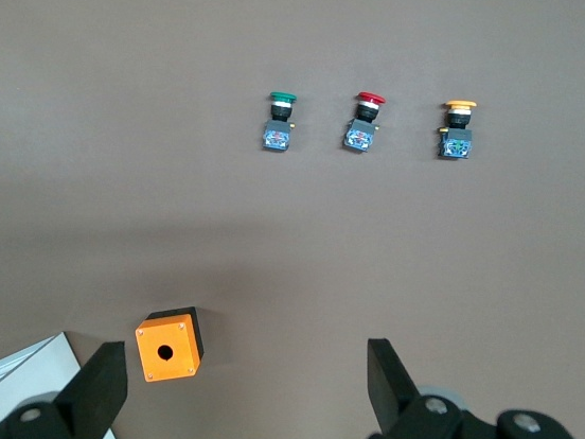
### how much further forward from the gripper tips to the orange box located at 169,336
0.38 meters

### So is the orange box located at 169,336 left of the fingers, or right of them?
left

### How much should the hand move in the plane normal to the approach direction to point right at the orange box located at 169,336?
0.13 meters left / 0.18 meters down

